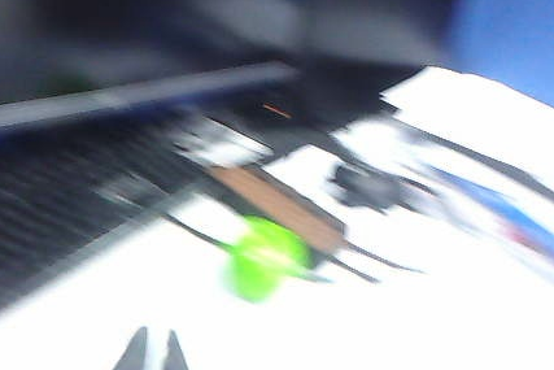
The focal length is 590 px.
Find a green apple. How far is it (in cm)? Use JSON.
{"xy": [267, 259], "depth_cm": 59.1}
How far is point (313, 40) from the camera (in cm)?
87.5
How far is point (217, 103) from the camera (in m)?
1.052
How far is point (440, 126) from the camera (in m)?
0.934
